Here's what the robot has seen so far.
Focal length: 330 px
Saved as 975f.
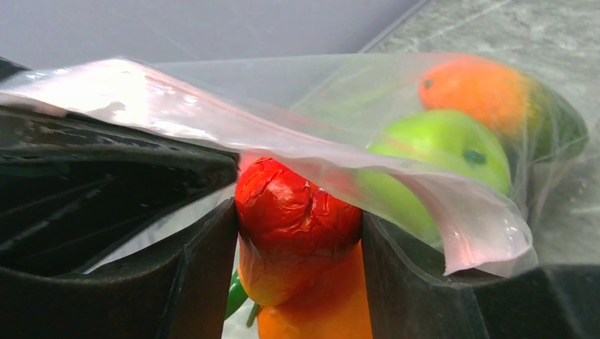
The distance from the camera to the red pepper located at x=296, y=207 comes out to 0.11 meters.
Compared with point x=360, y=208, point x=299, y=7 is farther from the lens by 0.32 meters.
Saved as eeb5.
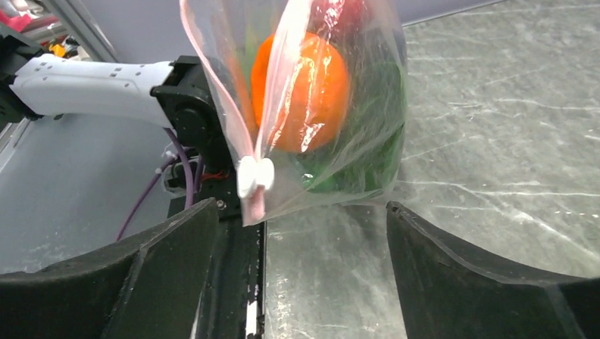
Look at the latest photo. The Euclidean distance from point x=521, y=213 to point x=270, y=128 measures 0.30 meters.
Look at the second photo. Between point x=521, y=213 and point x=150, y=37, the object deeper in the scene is point x=150, y=37.
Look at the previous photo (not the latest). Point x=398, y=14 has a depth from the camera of 0.51 meters.
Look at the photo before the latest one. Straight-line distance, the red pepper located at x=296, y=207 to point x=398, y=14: 0.50 meters.
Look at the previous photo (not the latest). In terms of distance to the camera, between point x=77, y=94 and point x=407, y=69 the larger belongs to point x=407, y=69.
